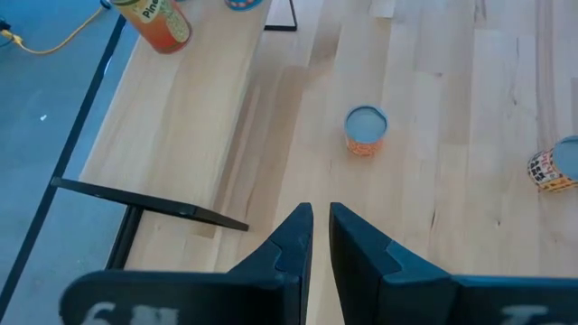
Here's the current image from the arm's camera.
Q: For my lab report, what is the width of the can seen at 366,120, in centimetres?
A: about 6.0 cm
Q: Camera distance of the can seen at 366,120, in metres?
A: about 0.448 m
